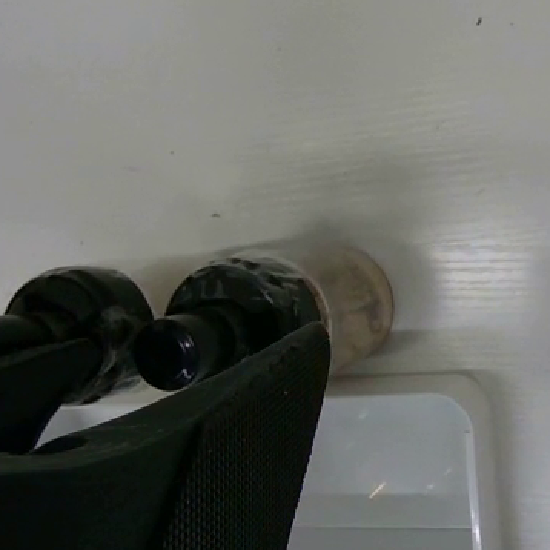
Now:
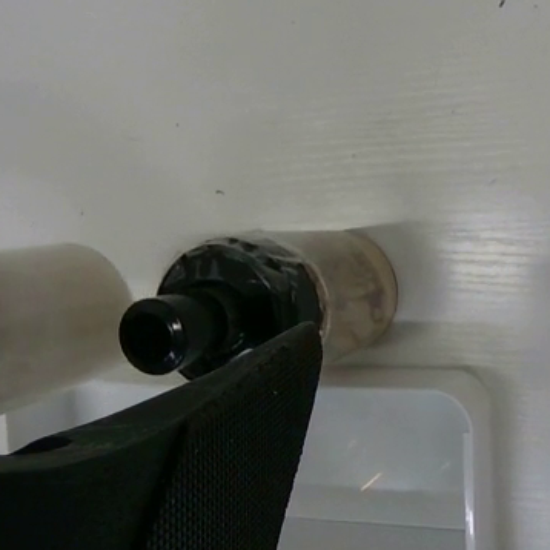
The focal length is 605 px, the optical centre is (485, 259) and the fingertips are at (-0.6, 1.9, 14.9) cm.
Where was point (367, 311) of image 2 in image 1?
[366, 322]
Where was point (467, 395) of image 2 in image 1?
[466, 398]
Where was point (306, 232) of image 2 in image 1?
[304, 249]
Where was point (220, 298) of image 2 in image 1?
[226, 315]
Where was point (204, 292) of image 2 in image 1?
[211, 310]
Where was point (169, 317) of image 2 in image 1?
[181, 335]
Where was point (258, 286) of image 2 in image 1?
[262, 302]
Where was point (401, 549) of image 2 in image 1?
out of view
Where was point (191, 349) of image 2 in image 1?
[202, 365]
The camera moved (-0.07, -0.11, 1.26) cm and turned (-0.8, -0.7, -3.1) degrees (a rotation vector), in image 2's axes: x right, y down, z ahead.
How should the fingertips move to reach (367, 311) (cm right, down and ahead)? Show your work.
Same point in image 1: (366, 322)
Lens distortion: small
Without the rotation = (366, 322) rotated by (0.8, 0.7, 3.1) degrees = (371, 307)
Disparity in x = 371 - 367 = 4 px, too small to triangulate
Depth by eye ~ 28.1 cm
Right of the camera = (x - centre x) * depth / focal length = (367 - 485) * 28.1 / 605 = -5.5 cm
Down from the camera = (y - centre y) * depth / focal length = (311 - 259) * 28.1 / 605 = 2.4 cm
From the fingertips = (right, down, depth) - fingertips = (-5.5, 2.4, 28.1) - (-0.6, 1.9, 14.9) = (-4.9, 0.5, 13.2) cm
Between the fingers? no
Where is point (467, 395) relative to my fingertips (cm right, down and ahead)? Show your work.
Same point in image 1: (466, 398)
Lens distortion: small
Without the rotation = (466, 398) rotated by (0.8, 0.7, 3.1) degrees = (466, 388)
Disparity in y = 388 - 395 = -7 px, too small to triangulate
Depth by eye ~ 28.3 cm
Right of the camera = (x - centre x) * depth / focal length = (467 - 485) * 28.3 / 605 = -0.8 cm
Down from the camera = (y - centre y) * depth / focal length = (395 - 259) * 28.3 / 605 = 6.4 cm
From the fingertips = (right, down, depth) - fingertips = (-0.8, 6.4, 28.3) - (-0.6, 1.9, 14.9) = (-0.2, 4.5, 13.4) cm
Between the fingers? no
